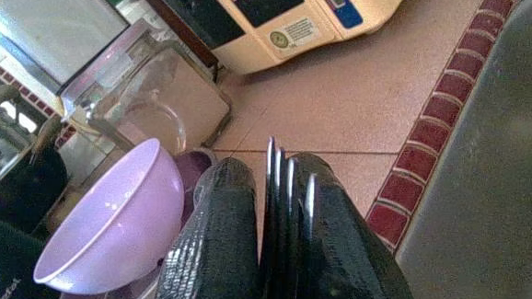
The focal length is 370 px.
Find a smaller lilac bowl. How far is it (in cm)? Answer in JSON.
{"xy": [121, 227], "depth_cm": 24.8}
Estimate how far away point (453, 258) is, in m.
0.19
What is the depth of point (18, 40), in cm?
34.2
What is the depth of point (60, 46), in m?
0.35
